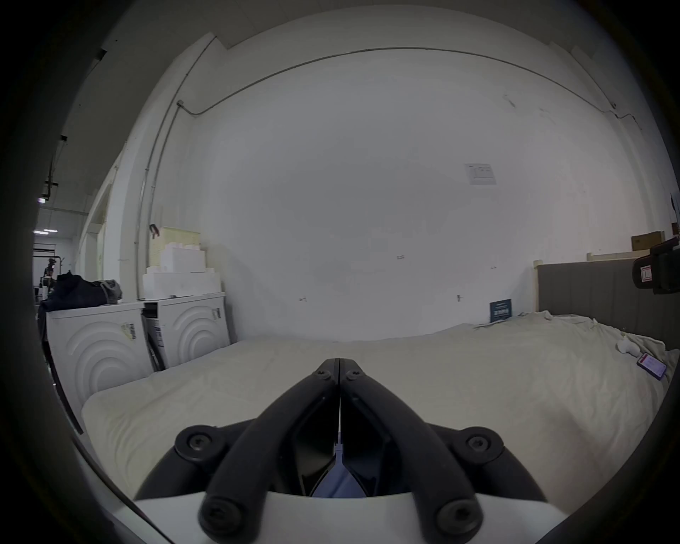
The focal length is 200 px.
depth from camera for point (236, 368)
Give it in cm. Just the number.
75.0
Under 60 centimeters from the camera, point (509, 275)? True or false?
false
How far are point (305, 251) and point (248, 258) from each other (cm)? Just the number.
46.1
Does point (305, 251) sit beyond the 200 centimeters mark from the camera? True or false?
false
Please report the distance between the lens and point (177, 270). Give it in cm. Just the number.
95.0
Can you tell how far point (248, 258) is from the camera (cm)? Just the number.
138.0
How much distance separates the camera from point (431, 214) (cm)? Just the number.
111.5
